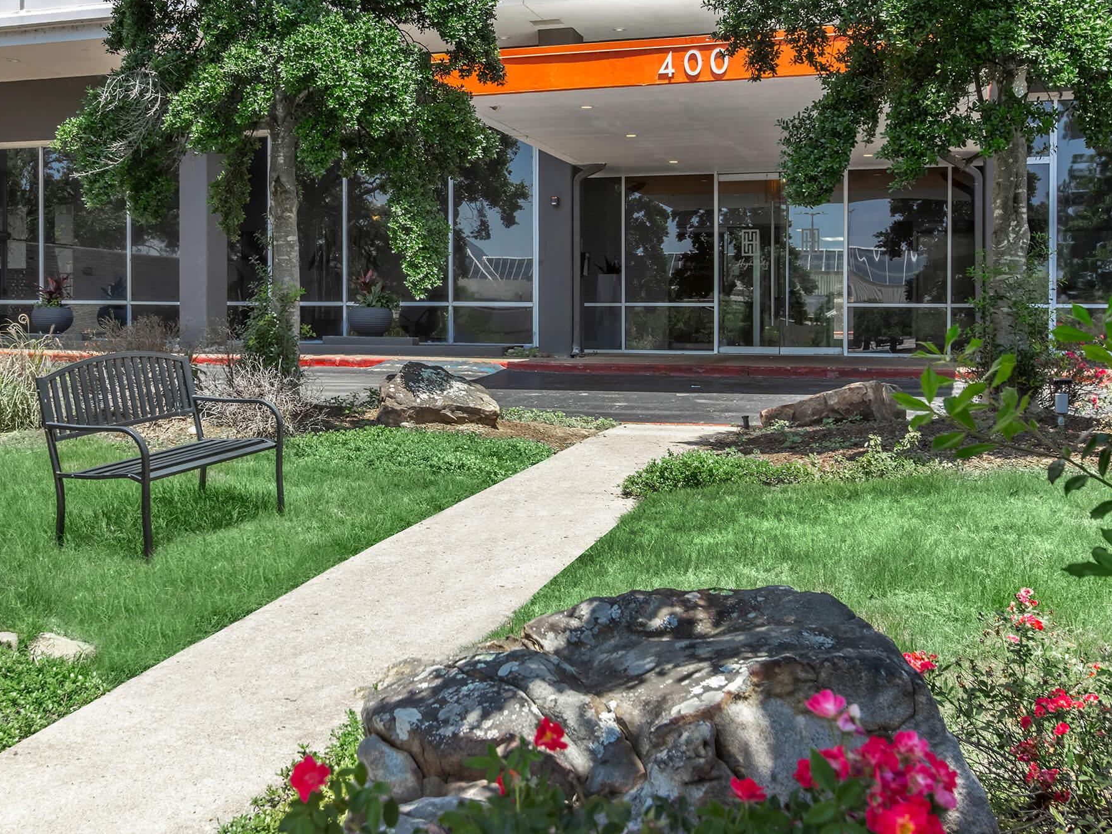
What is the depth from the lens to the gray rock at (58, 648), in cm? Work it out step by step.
Edge pixels: (29, 645), (95, 648)
Real size across the line of sight ≈ 27.1 cm
Apparent size = sqrt((95 - 29)^2 + (648 - 645)^2) = 66 px
Focal length ≈ 1100 px
Distance = focal length * real size / apparent size = 1100 * 27.1 / 66 = 451.7 cm
